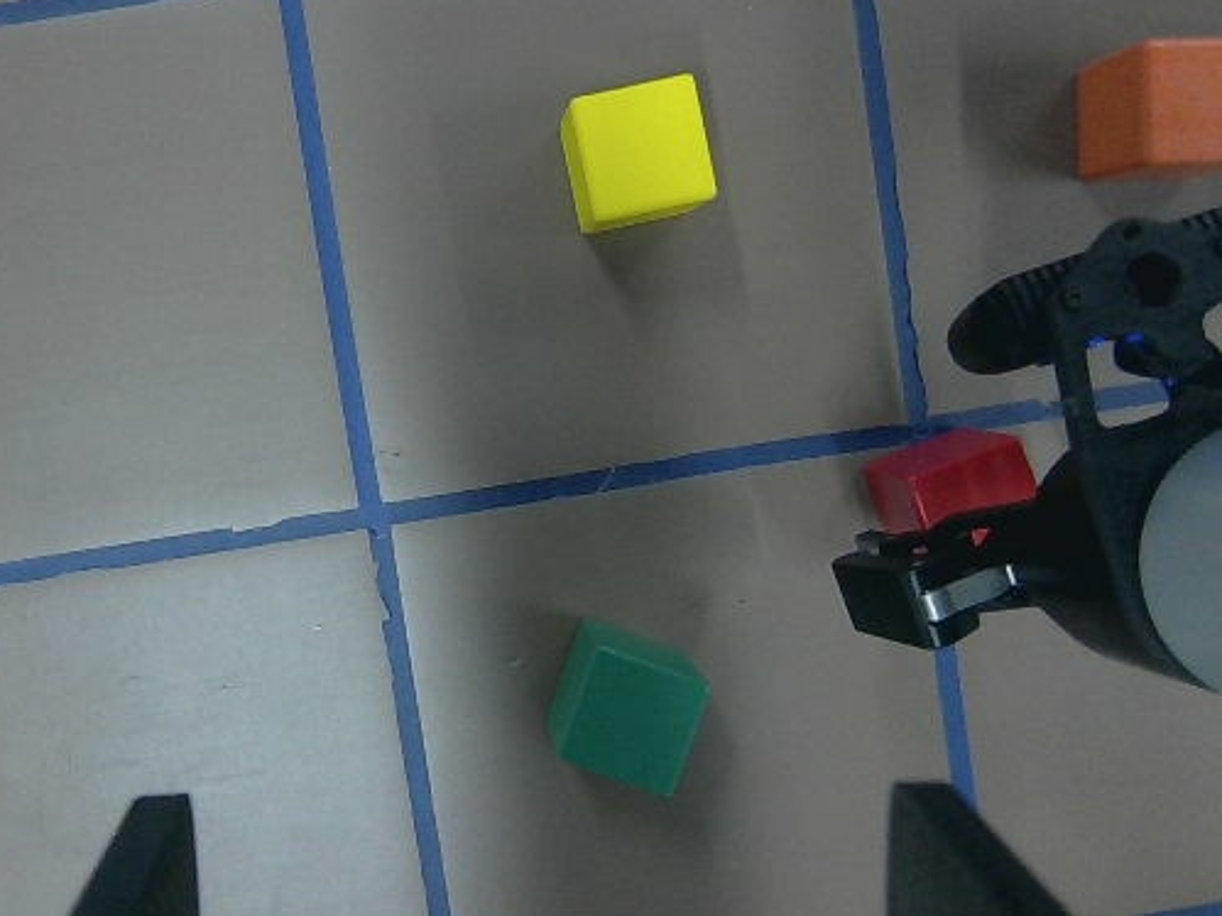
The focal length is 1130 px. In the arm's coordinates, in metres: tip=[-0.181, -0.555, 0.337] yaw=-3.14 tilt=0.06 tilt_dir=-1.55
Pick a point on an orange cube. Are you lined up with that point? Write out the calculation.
Orange cube: at (1149, 101)
Spot straight below the gripper: (475, 503)
Offset right in the picture ~ 0.265 m
Offset up in the picture ~ 0.164 m
Picture right, in the arm's axes = (cos(yaw), sin(yaw)) = (cos(-3.14), sin(-3.14)) = (-1.000, -0.002)
Picture up, in the arm's axes = (-sin(yaw), cos(yaw)) = (0.002, -1.000)
Move = offset right * picture right + offset up * picture up = 0.265 * (-1.000, -0.002) + 0.164 * (0.002, -1.000) = (-0.265, -0.165) m
Goal = tip + move = (-0.181, -0.555) + (-0.265, -0.165) = (-0.446, -0.720) m
Length of the move = sqrt((-0.265)**2 + (-0.165)**2) = 0.312 m
Lined up (within 0.02 m)? 0.312 >= 0.02, so no
